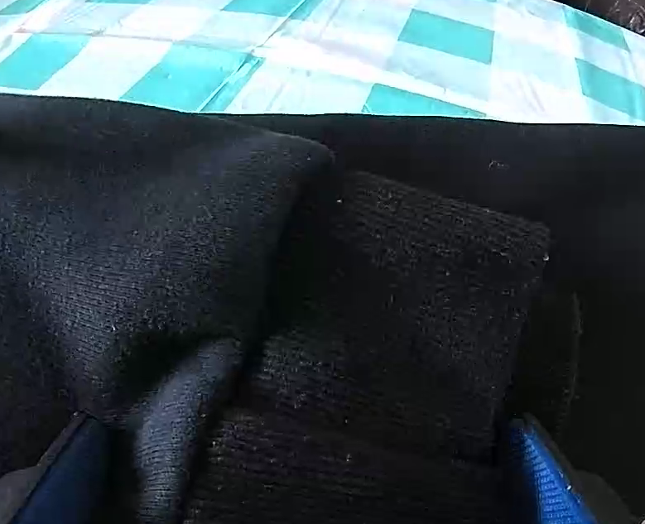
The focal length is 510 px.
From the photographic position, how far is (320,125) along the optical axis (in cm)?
17.3

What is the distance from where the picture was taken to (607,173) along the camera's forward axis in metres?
0.171

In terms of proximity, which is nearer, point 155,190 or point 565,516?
point 565,516

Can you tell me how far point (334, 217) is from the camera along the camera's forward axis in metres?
0.114

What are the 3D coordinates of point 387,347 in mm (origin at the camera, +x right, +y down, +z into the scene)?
(13, 18, 104)

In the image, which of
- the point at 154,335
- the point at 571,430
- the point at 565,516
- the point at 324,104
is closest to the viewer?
the point at 565,516

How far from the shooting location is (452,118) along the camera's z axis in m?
0.181

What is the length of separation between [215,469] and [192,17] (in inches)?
11.28

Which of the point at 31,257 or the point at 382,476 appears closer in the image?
the point at 382,476

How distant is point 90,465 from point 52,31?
1.009ft

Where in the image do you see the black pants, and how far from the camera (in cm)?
(39,269), 11.2 cm

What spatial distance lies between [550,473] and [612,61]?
13.08 inches

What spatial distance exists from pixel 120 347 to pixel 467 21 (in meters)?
0.311

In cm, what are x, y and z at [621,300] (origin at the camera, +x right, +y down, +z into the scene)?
(9.7, 1.1, 14.5)

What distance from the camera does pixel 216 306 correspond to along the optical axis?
0.336ft

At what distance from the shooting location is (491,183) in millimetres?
170

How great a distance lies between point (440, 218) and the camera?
0.379 ft

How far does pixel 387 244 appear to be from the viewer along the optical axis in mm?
113

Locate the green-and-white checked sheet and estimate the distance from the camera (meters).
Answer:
(180, 20), 0.287 meters
